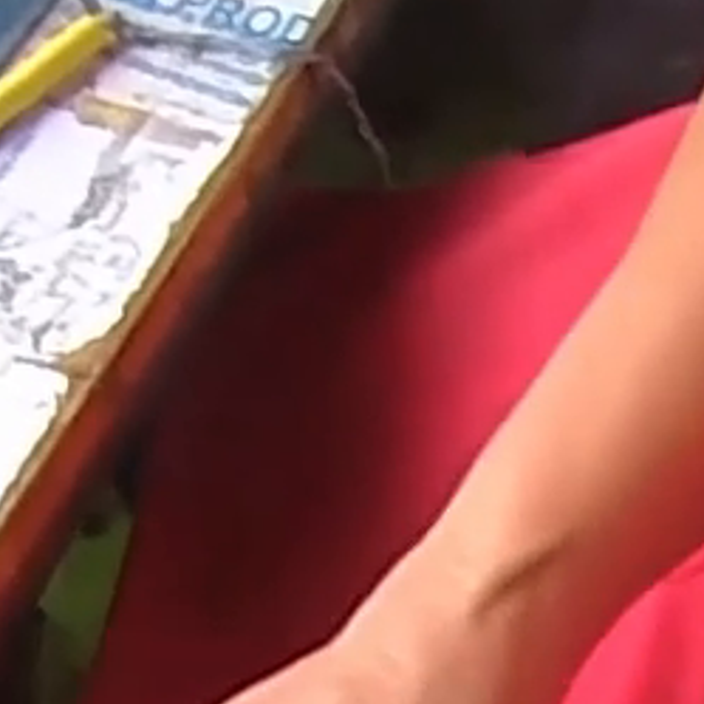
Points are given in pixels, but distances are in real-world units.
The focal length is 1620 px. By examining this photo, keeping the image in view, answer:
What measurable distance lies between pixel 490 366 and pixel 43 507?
0.149m

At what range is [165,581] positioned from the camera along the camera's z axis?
58.1cm

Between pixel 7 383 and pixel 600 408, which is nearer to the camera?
pixel 600 408

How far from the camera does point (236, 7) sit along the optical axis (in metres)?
0.518

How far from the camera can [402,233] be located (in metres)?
0.550

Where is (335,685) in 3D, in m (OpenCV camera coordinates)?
(-0.003, 0.061, 0.306)

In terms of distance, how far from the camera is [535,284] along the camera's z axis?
513mm

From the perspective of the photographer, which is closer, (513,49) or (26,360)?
(26,360)

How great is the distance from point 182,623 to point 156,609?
0.014 meters

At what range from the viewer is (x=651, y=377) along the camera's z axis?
319 mm

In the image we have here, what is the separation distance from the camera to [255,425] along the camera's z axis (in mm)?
568

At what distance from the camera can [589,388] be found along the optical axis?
1.065ft

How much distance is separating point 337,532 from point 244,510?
4.1cm

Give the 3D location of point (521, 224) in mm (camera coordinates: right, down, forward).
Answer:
(55, -41, 520)

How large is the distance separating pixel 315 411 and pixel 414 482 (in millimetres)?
47

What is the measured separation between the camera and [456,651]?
30.4cm

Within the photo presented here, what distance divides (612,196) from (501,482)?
218 mm

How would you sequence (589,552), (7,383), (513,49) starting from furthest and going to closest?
1. (513,49)
2. (7,383)
3. (589,552)

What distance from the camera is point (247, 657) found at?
551 mm

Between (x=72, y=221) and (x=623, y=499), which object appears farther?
(x=72, y=221)

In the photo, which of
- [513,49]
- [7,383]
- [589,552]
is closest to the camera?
[589,552]

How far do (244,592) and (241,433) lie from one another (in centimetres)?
5.4

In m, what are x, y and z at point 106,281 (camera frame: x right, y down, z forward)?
(-0.070, -0.020, 0.470)
